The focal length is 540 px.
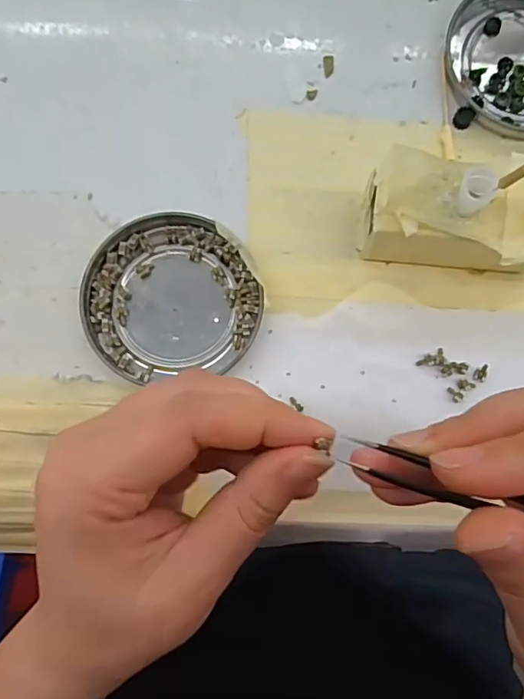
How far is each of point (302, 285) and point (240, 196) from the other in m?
0.05

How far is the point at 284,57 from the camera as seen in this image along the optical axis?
0.28m

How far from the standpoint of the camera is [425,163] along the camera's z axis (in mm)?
228

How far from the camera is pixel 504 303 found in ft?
0.82

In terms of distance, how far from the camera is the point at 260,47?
0.29 metres

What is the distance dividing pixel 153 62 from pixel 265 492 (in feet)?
0.75

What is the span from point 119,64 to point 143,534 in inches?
9.16

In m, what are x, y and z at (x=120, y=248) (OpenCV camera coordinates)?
(-0.064, -0.045, 0.264)

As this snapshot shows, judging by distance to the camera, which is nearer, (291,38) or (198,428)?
(198,428)

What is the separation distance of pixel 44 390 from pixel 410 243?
175 millimetres

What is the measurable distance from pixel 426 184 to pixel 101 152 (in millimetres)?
155

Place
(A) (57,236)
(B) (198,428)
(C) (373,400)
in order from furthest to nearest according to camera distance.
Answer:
1. (A) (57,236)
2. (C) (373,400)
3. (B) (198,428)

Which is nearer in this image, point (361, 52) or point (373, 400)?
point (373, 400)

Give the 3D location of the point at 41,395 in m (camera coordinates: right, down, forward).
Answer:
(-0.099, 0.022, 0.254)

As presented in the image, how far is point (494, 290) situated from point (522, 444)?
148 millimetres

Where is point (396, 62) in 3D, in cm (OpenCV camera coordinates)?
(6.7, -14.0, 28.0)

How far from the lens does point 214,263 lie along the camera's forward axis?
0.26m

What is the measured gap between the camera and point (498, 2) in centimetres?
28.3

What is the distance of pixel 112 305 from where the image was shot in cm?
26.0

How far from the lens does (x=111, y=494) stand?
15.1cm

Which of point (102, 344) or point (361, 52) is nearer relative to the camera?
point (102, 344)

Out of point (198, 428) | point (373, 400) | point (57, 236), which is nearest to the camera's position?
point (198, 428)

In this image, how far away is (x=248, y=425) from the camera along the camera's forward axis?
0.16 m
